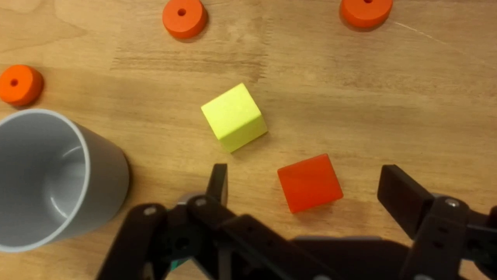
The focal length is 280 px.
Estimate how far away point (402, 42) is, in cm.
21.5
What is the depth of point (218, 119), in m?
0.193
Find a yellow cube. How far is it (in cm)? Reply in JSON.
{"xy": [231, 112], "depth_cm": 19.3}
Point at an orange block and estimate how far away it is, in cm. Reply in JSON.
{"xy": [308, 177], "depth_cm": 17.2}
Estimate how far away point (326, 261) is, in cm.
8.5
